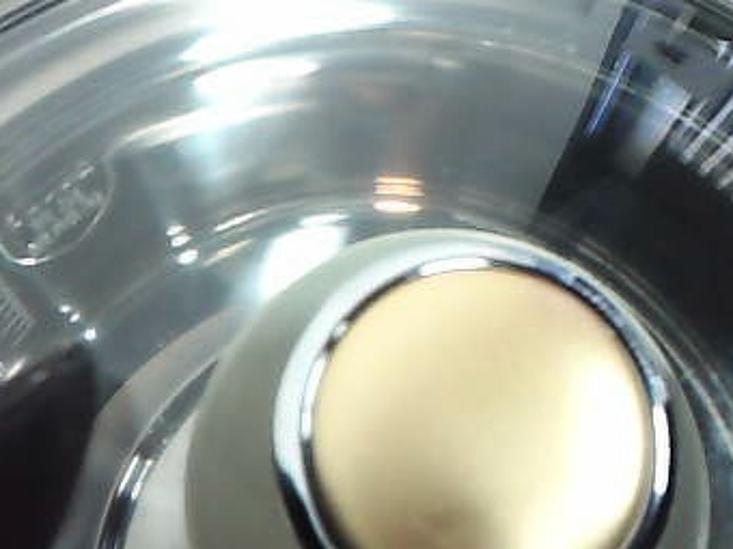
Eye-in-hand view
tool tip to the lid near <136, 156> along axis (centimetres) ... 7.5
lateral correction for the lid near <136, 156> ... left
